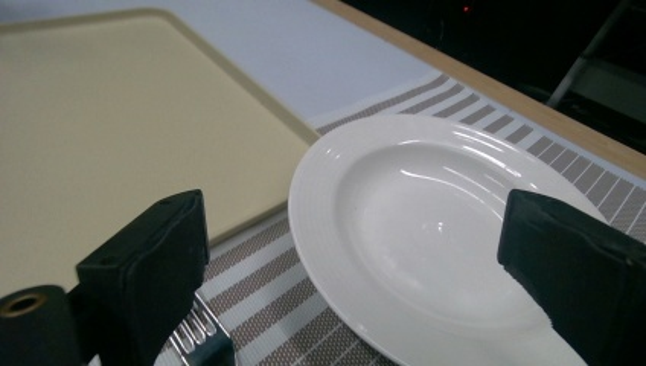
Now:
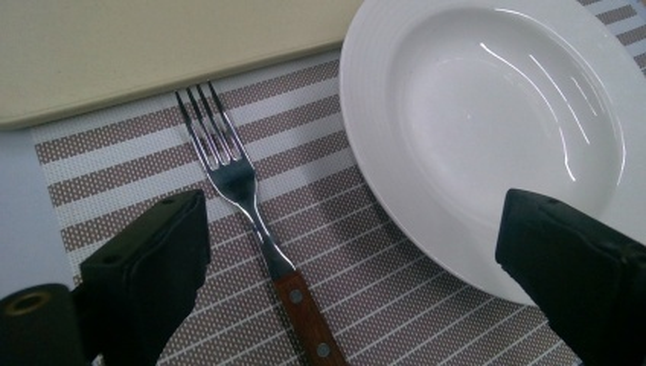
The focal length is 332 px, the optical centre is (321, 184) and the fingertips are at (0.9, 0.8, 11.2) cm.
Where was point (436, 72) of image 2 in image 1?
[377, 202]
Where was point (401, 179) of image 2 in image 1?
[373, 305]
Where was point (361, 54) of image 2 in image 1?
[306, 204]
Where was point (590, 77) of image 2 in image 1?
[500, 170]
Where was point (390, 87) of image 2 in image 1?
[340, 224]
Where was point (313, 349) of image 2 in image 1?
out of view
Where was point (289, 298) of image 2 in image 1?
out of view
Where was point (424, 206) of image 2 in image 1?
[404, 325]
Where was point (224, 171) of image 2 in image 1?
[200, 350]
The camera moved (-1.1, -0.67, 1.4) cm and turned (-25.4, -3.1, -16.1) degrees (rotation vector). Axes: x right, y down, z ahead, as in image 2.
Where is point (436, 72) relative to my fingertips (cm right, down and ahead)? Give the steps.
Match in image 1: (377, 202)
Lens distortion: small, but there's too little parallax to triangulate reliably
Depth by eye ≈ 21.8 cm
Right of the camera = (x − centre x) × depth / focal length = (436 − 321) × 21.8 / 332 = 7.6 cm
Down from the camera = (y − centre y) × depth / focal length = (72 − 184) × 21.8 / 332 = -7.4 cm
From the fingertips = (right, down, depth) − fingertips = (7.6, -7.4, 21.8) − (0.9, 0.8, 11.2) = (6.7, -8.2, 10.6) cm
If I closed now, would that point be between the fingertips? no
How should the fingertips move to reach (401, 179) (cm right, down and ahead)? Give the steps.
Match in image 1: (373, 305)
Lens distortion: small
Without the rotation = (373, 305) rotated by (25.4, 3.1, 16.1) degrees = (374, 166)
Disparity in x = 374 − 401 = -27 px
Pixels from centre = 374 − 321 = 53 px
Depth = (focal length × move right − pixels from centre × move ahead) / disparity = (332 × (-1.1) − 53 × 1.4) / (-27) = (-365.2 − 74.2) / (-27) = -439.4 / (-27) = 16.3 cm
Right of the camera = (x − centre x) × depth / focal length = (401 − 321) × 16.3 / 332 = 3.9 cm
Down from the camera = (y − centre y) × depth / focal length = (179 − 184) × 16.3 / 332 = -0.2 cm
From the fingertips = (right, down, depth) − fingertips = (3.9, -0.2, 16.3) − (0.9, 0.8, 11.2) = (3.0, -1.0, 5.1) cm
If I closed now, would that point be between the fingertips? no
